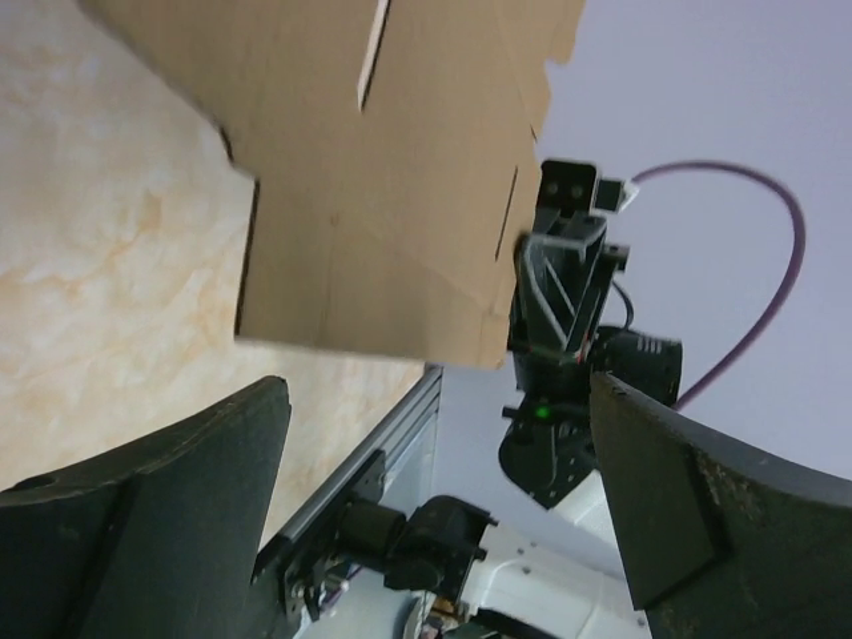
* **distance from fingertips to the cardboard near (394, 169):** 6 centimetres
